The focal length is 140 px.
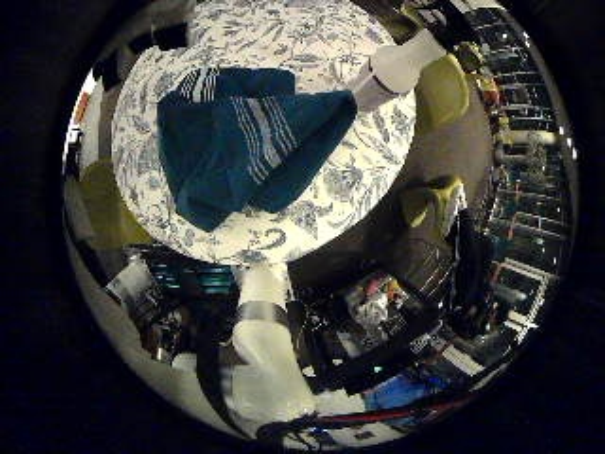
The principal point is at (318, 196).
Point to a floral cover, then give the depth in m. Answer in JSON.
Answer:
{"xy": [350, 190], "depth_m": 0.297}

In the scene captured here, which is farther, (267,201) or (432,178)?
(432,178)

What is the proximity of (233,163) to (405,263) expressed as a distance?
211.1 centimetres

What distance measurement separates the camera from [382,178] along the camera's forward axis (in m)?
0.319

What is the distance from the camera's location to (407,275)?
1.625 metres

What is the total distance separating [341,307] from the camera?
1008 mm

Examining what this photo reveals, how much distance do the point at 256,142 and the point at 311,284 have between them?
1.407 m

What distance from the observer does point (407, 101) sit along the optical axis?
1.065 ft

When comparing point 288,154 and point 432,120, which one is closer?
point 288,154

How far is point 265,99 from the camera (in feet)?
0.628

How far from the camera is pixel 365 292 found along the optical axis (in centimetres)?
104.1

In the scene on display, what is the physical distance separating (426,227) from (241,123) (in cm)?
217.9

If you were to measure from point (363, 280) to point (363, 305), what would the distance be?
231mm

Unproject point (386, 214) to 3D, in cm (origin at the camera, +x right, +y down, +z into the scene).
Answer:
(67.1, 25.3, 138.7)

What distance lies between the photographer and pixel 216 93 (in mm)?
185

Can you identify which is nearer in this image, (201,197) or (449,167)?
(201,197)

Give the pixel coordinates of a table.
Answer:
[142,161]

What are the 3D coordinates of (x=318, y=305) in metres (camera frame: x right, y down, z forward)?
(-0.025, 0.935, 0.957)

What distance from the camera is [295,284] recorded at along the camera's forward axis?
1157 millimetres
